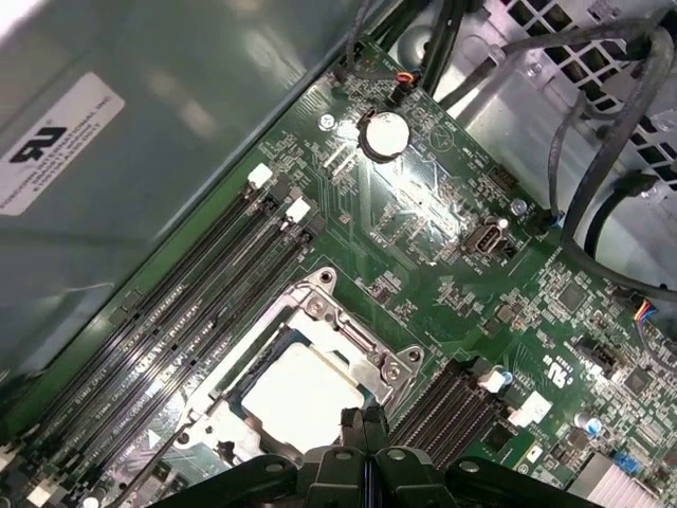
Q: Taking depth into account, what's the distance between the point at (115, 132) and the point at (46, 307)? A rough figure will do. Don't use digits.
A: Eight centimetres.
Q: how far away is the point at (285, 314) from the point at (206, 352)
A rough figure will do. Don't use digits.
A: Four centimetres.
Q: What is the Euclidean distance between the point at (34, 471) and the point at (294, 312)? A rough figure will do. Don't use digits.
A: Twelve centimetres.
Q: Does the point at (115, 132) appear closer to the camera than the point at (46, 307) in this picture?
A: Yes.
